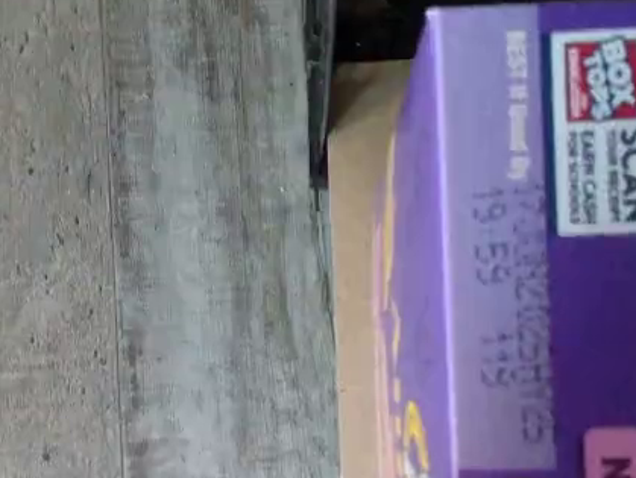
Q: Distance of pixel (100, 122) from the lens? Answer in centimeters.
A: 38.9 cm
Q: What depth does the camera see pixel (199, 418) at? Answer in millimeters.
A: 377 mm
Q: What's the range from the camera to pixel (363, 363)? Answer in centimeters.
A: 30.9 cm
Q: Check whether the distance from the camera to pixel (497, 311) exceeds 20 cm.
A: No
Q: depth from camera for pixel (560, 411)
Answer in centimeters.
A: 10.8 cm
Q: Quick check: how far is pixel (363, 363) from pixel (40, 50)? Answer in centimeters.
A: 19.8 cm
